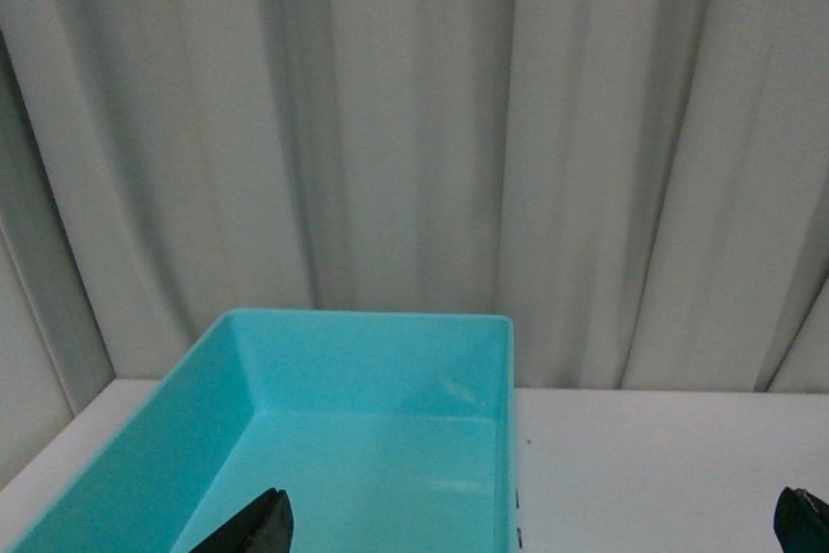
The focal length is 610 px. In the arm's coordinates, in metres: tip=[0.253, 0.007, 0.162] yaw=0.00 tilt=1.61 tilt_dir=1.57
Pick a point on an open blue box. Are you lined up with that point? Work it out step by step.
Open blue box: at (488, 359)
Going straight down, the gripper lands: below the image
Gap right in the image ~ 0.012 m
Gap up in the image ~ 0.382 m
Image right, in the arm's axes = (cos(yaw), sin(yaw)) = (cos(0.00), sin(0.00)) = (1.000, 0.000)
Image up, in the arm's axes = (-sin(yaw), cos(yaw)) = (0.000, 1.000)
Move = gap right * image right + gap up * image up = 0.012 * (1.000, 0.000) + 0.382 * (0.000, 1.000) = (0.012, 0.382) m
Target = tip + move = (0.253, 0.007) + (0.012, 0.382) = (0.265, 0.389) m
Distance to move = sqrt(0.012**2 + 0.382**2) = 0.382 m
Lined up (within 0.02 m)? 0.382 >= 0.02, so no
